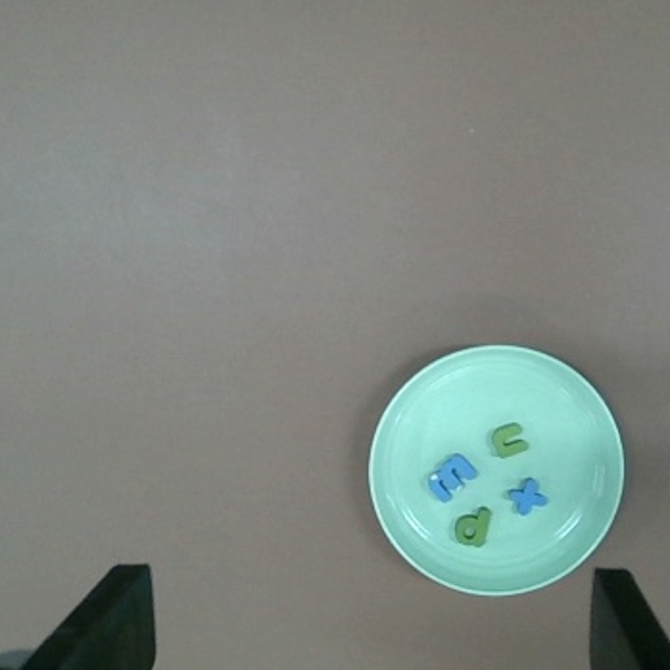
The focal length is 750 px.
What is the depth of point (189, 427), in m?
0.602
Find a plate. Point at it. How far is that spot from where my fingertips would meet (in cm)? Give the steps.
Where the fingertips would meet: at (372, 610), depth ≈ 16.4 cm
Plate: at (496, 454), depth ≈ 60.3 cm
Ahead = object depth - fingertip depth = 60.3 - 16.4 = 43.9 cm
Right of the fingertips ≈ 7.3 cm
Down from the fingertips ≈ 3.9 cm
Distance = sqrt(ahead^2 + right^2 + down^2) = sqrt(43.9^2 + 7.3^2 + 3.9^2) = 44.7 cm
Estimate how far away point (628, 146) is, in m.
0.597
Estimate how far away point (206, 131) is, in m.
0.587
